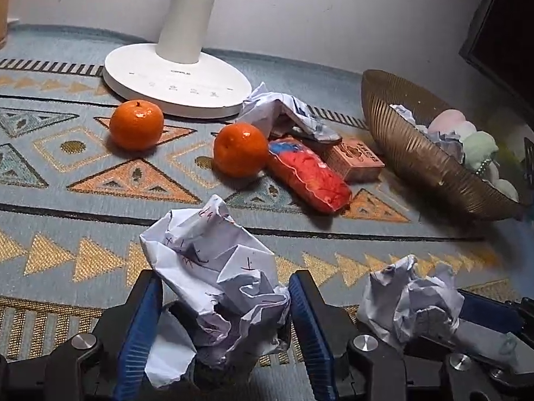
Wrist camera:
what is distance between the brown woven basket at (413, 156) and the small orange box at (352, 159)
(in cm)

approx. 6.1 cm

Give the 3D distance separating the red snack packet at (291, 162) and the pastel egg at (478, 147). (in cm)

approx. 21.2 cm

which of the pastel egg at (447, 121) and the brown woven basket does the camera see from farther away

the pastel egg

